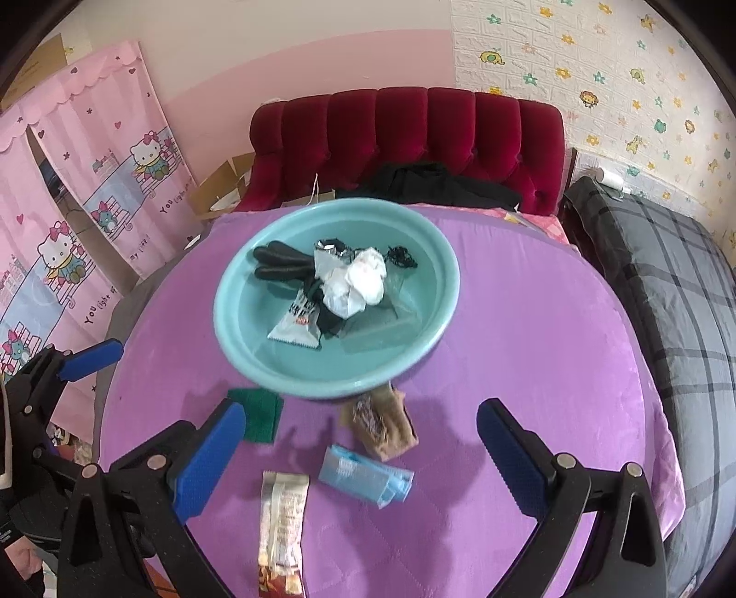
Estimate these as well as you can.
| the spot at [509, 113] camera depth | 69.9 cm |
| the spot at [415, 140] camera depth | 85.2 cm |
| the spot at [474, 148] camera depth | 82.5 cm |
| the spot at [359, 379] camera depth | 21.9 cm |
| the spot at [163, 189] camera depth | 106.3 cm |
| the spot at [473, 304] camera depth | 35.1 cm |
